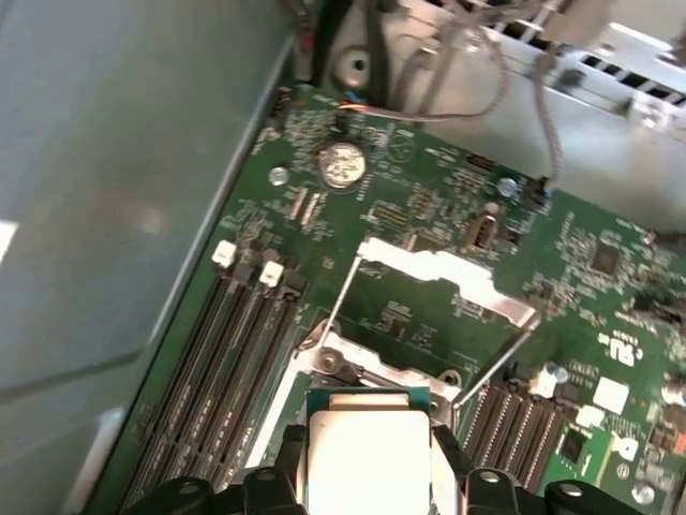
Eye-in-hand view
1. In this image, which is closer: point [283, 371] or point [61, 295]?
point [61, 295]
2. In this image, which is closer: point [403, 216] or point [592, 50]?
point [592, 50]
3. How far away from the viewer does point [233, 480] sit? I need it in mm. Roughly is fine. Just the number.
172
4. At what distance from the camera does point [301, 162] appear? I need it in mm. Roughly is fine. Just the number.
187
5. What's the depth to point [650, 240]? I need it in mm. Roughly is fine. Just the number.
186
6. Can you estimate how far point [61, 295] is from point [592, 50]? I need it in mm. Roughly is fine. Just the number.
157
